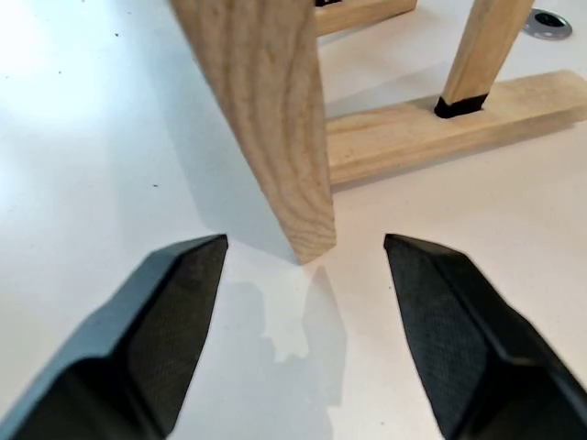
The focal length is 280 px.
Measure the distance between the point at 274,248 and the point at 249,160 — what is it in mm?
86

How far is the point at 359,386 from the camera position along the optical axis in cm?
12.5

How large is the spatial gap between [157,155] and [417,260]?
190 mm

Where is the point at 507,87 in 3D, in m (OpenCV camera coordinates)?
(0.139, -0.096, 0.182)

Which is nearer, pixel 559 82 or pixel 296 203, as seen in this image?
pixel 296 203

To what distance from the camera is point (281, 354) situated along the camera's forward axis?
0.435 feet

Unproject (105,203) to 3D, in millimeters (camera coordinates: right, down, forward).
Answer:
(-124, -20, 180)

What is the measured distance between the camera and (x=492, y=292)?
6.1cm

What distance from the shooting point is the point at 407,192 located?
17.3 cm

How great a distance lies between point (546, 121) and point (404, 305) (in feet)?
0.580

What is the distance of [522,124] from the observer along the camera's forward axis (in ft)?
0.559

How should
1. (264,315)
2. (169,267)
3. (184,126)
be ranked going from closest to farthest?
(169,267), (264,315), (184,126)

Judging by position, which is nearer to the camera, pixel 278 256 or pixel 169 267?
pixel 169 267

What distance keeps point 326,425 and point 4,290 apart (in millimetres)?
187

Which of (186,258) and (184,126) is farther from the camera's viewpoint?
(184,126)

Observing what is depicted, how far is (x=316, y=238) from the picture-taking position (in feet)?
0.444

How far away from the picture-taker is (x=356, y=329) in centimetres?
13.6

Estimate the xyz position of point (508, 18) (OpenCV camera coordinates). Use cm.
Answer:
(9.7, -9.9, 12.5)

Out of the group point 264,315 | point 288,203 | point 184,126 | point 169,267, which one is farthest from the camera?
point 184,126

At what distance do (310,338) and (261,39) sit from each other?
12.1cm

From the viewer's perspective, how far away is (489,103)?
17.5cm

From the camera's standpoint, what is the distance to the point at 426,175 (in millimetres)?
179

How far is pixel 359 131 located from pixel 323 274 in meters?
0.088
